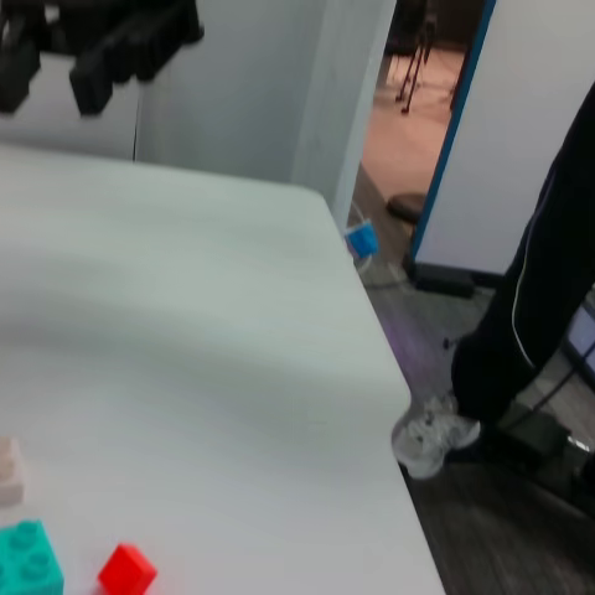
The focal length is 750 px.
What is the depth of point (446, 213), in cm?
235.4
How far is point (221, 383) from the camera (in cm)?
42.0
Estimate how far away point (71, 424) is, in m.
0.368
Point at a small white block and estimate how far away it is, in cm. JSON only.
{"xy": [1, 461], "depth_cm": 32.0}
